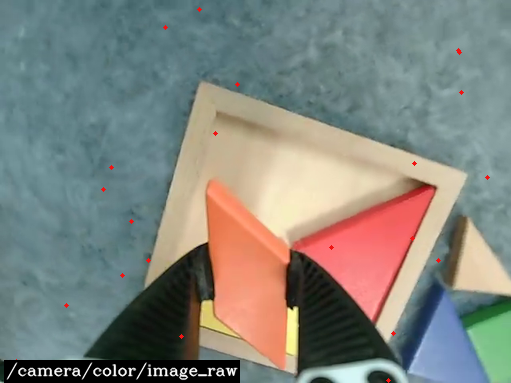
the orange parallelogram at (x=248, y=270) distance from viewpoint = 0.12 metres
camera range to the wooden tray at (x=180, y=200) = 0.16 metres
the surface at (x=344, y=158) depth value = 0.16 metres
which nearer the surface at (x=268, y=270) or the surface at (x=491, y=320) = The surface at (x=268, y=270)
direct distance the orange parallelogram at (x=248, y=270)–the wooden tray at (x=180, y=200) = 0.06 metres
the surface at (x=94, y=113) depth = 0.16 metres
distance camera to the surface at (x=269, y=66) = 0.16 metres
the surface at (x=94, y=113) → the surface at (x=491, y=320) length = 0.21 metres
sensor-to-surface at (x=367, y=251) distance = 0.16 metres
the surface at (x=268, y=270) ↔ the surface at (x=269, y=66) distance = 0.09 metres
